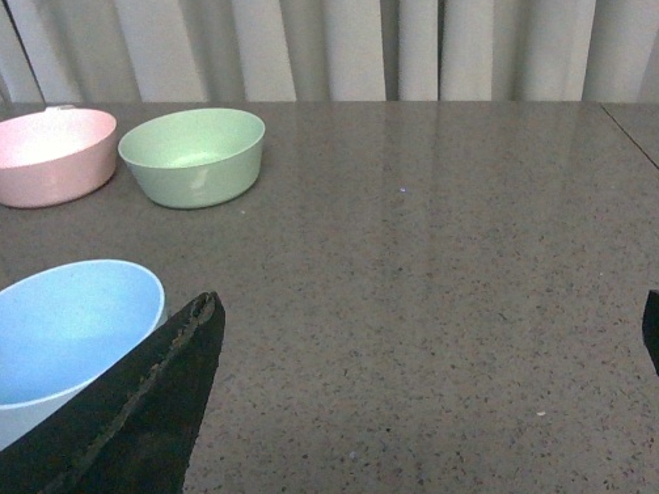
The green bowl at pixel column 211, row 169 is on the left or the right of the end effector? From what I can see, left.
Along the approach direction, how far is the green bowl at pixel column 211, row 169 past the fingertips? Estimated 0.277 m.
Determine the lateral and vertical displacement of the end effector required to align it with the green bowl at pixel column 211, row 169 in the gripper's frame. You'd move 0.136 m left and 0.120 m down.
